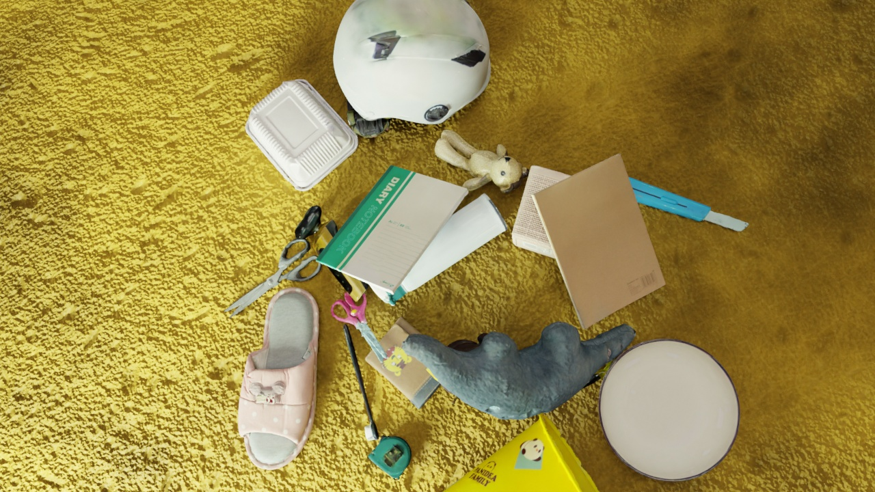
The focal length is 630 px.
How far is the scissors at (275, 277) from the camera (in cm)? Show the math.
Opposite edges: (224, 310), (319, 262)
Physical size across the line of sight ≈ 17.2 cm
Size in pixels = sqrt((319 - 224)^2 + (310 - 262)^2) = 106 px
Distance = focal length * physical size / size in pixels = 630 * 17.2 / 106 = 102.2 cm
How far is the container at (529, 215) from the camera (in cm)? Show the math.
Opposite edges: (546, 168), (531, 251)
Physical size across the line of sight ≈ 12.7 cm
Size in pixels = sqrt((546 - 531)^2 + (251 - 168)^2) = 84 px
Distance = focal length * physical size / size in pixels = 630 * 12.7 / 84 = 95.2 cm
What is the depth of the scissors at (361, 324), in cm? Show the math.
Opposite edges: (332, 304), (387, 357)
Physical size across the line of sight ≈ 11.6 cm
Size in pixels = sqrt((387 - 332)^2 + (357 - 304)^2) = 76 px
Distance = focal length * physical size / size in pixels = 630 * 11.6 / 76 = 96.2 cm
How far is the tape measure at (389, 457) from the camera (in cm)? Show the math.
Opposite edges: (377, 444), (407, 465)
Physical size across the line of sight ≈ 5.5 cm
Size in pixels = sqrt((407 - 377)^2 + (465 - 444)^2) = 37 px
Distance = focal length * physical size / size in pixels = 630 * 5.5 / 37 = 93.6 cm
